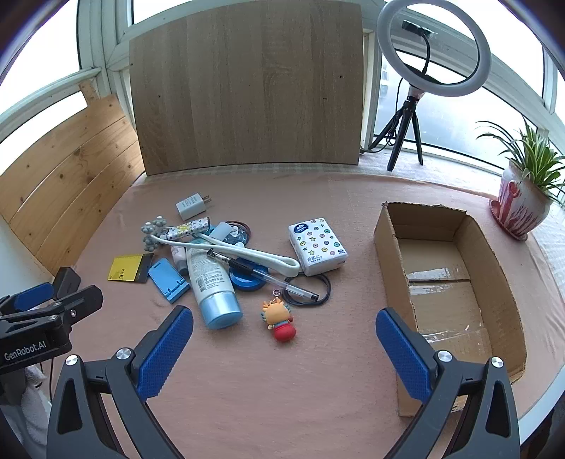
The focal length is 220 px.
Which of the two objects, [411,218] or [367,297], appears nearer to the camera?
[367,297]

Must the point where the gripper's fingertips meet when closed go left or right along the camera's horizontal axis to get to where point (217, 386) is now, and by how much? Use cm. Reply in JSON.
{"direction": "left", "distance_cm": 6.8}

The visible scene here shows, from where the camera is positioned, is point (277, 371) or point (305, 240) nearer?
point (277, 371)

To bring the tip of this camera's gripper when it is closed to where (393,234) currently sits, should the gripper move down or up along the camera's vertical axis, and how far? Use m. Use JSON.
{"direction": "up", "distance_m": 0.047}

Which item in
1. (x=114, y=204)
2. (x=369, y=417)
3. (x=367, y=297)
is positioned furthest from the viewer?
(x=114, y=204)

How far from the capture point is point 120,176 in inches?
16.71

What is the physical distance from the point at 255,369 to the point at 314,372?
0.195 feet

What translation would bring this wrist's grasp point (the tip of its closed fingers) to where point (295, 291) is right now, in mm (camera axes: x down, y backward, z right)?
(18, -114, 12)

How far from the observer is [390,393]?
164 mm

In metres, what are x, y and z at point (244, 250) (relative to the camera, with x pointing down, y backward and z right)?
(0.008, -0.269, -0.050)

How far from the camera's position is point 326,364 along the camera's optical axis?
0.19 metres

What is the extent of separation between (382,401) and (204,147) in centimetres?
55.6

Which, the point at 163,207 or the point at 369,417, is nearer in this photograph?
the point at 369,417

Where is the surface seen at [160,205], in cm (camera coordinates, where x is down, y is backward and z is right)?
(-7.8, -38.6, -24.9)

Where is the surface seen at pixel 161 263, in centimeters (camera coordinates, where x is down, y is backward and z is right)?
(2.9, -27.9, -17.7)

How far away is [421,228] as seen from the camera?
27.9 cm

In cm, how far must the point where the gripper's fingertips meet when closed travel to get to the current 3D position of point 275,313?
9.6

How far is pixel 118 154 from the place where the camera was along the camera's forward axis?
16.25 inches

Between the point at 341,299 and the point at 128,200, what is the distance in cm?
49.9

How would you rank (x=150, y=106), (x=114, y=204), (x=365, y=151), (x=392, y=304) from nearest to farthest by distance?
(x=392, y=304), (x=150, y=106), (x=114, y=204), (x=365, y=151)

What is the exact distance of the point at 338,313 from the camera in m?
0.23

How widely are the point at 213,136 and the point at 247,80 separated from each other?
14.8 centimetres

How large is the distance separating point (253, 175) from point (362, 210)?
9.14 inches

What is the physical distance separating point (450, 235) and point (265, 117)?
0.42 metres

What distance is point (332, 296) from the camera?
0.814ft

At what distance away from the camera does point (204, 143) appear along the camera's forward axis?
440mm

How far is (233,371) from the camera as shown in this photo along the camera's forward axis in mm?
192
